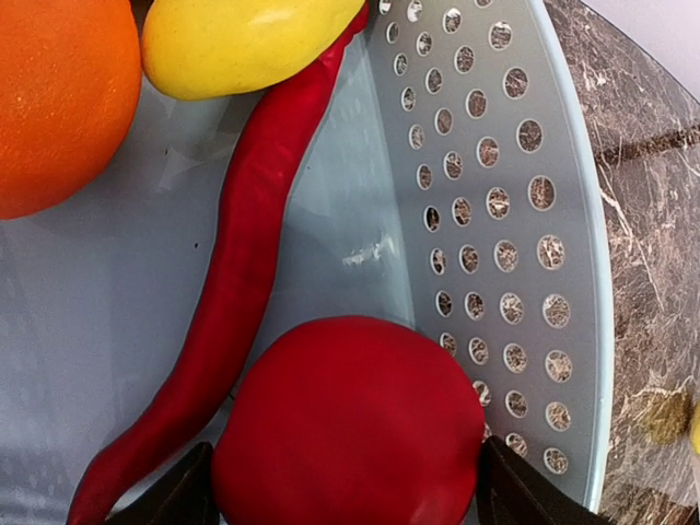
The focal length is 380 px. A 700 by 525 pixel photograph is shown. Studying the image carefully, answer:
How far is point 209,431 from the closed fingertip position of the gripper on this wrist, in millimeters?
51

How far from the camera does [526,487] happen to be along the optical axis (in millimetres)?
63

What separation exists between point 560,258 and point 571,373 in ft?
0.10

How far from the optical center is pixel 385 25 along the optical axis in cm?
12.6

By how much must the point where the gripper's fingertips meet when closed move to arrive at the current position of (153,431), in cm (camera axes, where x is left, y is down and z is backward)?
(5.9, -0.3, -0.4)

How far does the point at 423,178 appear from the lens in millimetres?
126

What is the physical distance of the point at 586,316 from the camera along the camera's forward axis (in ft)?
0.25

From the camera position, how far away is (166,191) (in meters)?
0.12

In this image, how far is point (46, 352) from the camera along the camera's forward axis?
98 mm

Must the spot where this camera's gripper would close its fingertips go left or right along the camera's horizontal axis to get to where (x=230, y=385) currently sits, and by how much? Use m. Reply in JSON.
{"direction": "left", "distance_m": 0.036}

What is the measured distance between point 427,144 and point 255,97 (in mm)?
64

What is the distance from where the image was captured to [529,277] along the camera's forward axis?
0.300 feet

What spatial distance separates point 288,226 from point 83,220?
2.83 inches

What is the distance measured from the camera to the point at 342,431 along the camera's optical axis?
7.2 cm

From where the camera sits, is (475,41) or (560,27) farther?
(560,27)

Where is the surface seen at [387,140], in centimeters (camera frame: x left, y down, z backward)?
(-1.8, -4.8, -14.2)

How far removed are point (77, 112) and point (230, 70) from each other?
0.04 m

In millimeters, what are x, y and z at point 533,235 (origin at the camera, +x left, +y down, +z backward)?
(-50, -7, -88)

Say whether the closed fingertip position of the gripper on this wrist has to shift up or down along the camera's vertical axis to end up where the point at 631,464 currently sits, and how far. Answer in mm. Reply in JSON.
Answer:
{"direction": "down", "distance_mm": 121}

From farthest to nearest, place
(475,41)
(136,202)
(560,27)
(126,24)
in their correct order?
(560,27)
(136,202)
(475,41)
(126,24)

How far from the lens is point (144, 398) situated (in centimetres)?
10.9

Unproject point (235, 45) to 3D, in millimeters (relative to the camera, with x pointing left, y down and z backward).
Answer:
(26, -54, -79)

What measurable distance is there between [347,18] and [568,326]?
0.10 meters

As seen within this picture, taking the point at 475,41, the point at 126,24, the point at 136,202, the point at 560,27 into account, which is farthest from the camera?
the point at 560,27

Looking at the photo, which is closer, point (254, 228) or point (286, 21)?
point (286, 21)

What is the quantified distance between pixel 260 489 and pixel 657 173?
37.9cm
